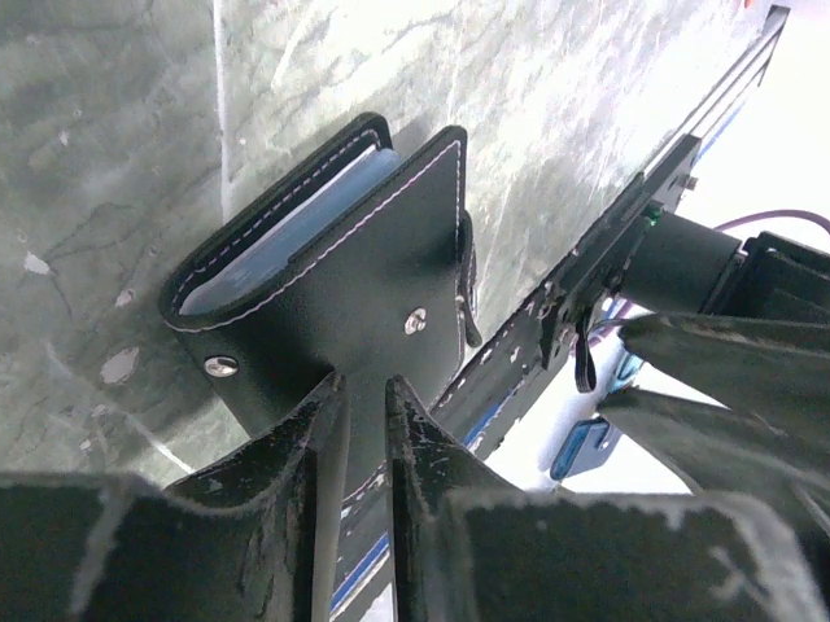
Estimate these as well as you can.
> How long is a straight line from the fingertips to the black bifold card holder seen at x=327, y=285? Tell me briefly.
3.8 cm.
